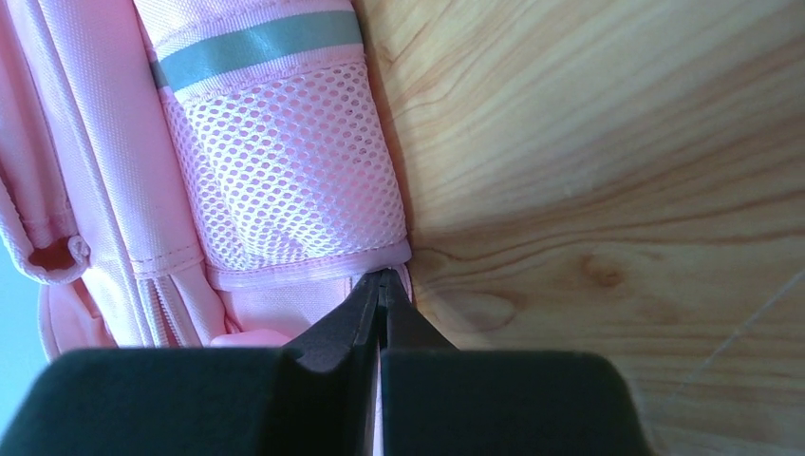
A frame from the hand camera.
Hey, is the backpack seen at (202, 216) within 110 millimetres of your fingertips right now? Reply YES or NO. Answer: YES
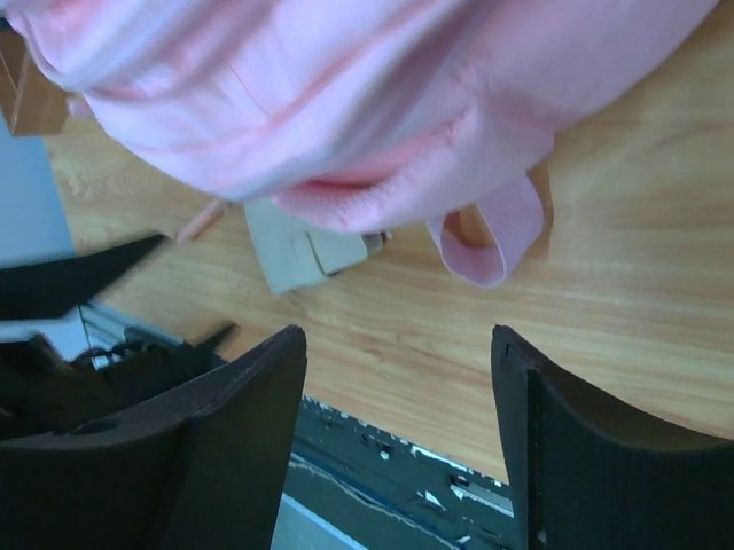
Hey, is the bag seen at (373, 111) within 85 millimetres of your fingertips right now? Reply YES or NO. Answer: YES
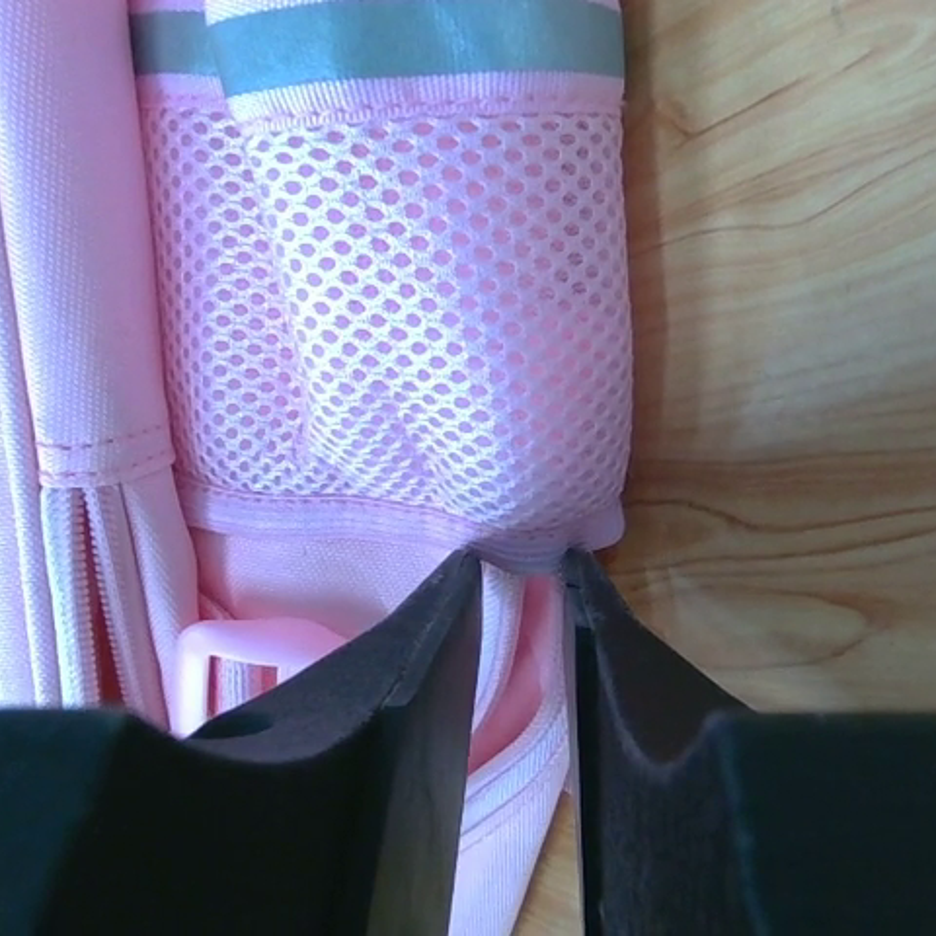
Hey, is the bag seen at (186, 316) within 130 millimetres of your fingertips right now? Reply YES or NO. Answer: YES
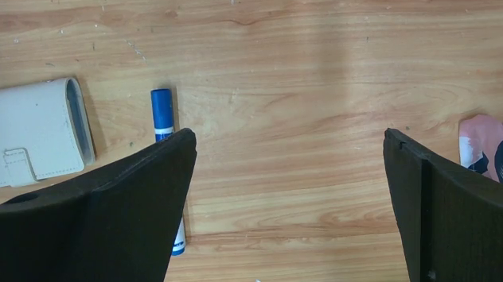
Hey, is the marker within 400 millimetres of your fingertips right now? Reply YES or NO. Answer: YES
